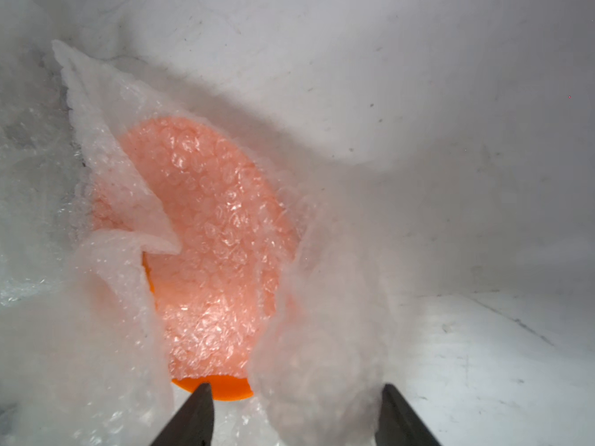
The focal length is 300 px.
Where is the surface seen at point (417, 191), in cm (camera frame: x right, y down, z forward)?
(4.8, -1.2, 12.1)

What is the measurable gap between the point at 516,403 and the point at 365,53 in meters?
0.144

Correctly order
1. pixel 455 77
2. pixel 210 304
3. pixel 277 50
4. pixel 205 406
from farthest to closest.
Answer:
pixel 210 304 > pixel 277 50 > pixel 455 77 > pixel 205 406

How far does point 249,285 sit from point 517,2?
0.453 ft

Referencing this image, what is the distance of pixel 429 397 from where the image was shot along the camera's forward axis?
0.138m

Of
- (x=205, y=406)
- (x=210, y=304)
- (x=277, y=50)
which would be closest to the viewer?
(x=205, y=406)

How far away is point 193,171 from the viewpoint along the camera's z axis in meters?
0.140

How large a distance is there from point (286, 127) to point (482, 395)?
0.137 metres

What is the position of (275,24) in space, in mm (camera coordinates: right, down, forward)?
(-9, -79, 129)

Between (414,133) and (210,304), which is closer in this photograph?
(414,133)

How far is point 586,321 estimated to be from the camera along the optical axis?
0.107m

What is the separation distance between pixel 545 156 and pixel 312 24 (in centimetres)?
9.6

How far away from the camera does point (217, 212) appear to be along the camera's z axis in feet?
0.462

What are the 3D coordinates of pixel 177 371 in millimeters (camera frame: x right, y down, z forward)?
(-67, 77, 163)

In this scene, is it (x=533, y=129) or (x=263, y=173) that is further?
(x=263, y=173)

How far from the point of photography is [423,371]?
0.447ft

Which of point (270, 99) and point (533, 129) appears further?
point (270, 99)

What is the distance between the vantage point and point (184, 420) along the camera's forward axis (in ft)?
0.248

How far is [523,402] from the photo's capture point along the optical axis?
12.1 cm

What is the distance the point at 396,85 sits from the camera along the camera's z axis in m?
0.116

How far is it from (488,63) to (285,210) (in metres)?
0.088

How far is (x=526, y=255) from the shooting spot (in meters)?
0.111

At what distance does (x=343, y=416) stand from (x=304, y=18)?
13.8 centimetres
